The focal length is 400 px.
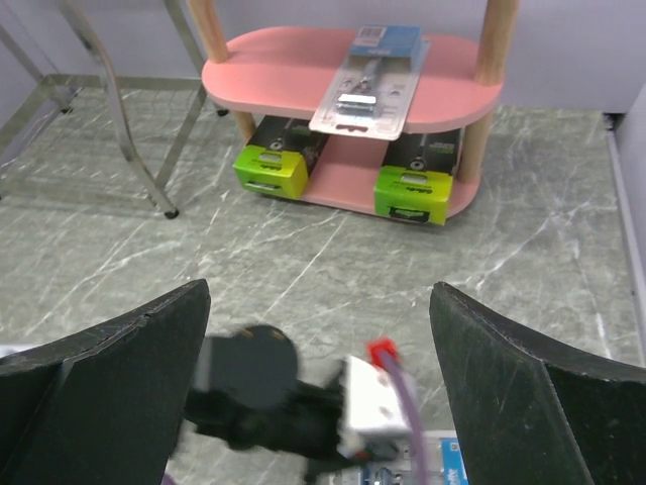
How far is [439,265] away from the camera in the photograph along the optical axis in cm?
54.8

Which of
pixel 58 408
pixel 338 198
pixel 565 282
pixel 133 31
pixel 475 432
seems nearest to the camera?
pixel 58 408

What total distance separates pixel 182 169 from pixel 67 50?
1.381 ft

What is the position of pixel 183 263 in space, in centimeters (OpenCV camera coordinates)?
(-22.6, 3.5, 60.7)

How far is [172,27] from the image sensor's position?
76.2 centimetres

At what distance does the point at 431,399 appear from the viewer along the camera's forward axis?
0.451 metres

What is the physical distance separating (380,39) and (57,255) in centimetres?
60.5

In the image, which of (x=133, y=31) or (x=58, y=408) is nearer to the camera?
(x=58, y=408)

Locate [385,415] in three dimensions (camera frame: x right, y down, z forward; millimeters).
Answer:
(36, 116, 262)

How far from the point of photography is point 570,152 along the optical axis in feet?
2.075

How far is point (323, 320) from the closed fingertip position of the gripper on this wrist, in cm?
38.4

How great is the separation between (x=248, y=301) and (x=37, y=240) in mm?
417

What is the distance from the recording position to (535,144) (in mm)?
651

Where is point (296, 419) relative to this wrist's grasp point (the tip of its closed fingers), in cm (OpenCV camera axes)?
(-2.1, 12.1, 15.7)

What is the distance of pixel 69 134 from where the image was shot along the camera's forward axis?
841mm

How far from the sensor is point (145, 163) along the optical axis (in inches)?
29.67

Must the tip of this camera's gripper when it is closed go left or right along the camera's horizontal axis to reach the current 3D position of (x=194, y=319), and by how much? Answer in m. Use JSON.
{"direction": "left", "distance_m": 0.040}

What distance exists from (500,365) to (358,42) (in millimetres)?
495

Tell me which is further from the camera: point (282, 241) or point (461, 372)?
point (282, 241)

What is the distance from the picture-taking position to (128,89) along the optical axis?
89.9 cm

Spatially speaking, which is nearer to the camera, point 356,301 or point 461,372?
point 461,372

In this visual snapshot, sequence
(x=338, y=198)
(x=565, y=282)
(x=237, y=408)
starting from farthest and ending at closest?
(x=338, y=198) → (x=565, y=282) → (x=237, y=408)

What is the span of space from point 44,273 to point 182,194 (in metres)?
0.249

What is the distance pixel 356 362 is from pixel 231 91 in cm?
38.8

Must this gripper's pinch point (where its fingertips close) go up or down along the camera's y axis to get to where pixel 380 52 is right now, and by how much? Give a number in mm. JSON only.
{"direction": "up", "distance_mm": 246}

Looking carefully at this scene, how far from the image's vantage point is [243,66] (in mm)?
539

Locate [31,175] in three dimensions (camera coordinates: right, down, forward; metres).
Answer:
(-0.595, -0.130, 0.781)
